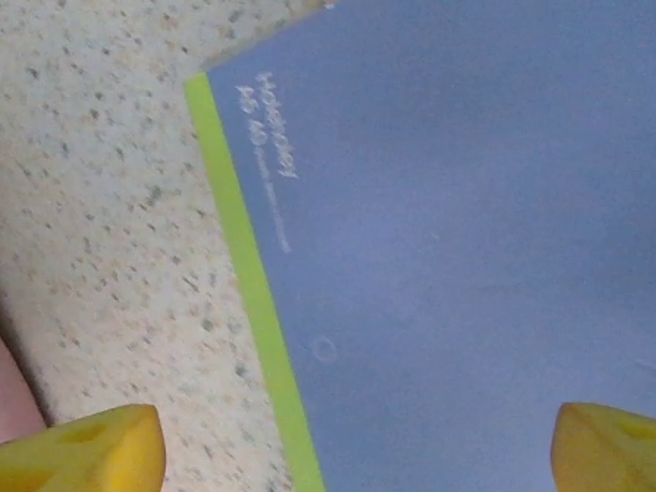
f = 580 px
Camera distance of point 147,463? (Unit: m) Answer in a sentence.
In this image, the depth of point 147,463 is roughly 0.091 m.
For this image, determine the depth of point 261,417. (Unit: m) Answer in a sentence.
From where the picture was taken, point 261,417 is about 0.170 m away.
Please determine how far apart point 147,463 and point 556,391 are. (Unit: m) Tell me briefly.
The distance of point 147,463 from point 556,391 is about 0.085 m.
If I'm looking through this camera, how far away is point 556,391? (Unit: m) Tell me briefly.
The distance from the camera to point 556,391 is 0.124 m.
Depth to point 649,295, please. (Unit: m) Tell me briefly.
Point 649,295 sits 0.112 m from the camera.
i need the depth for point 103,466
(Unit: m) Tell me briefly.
The scene depth at point 103,466 is 0.076 m.
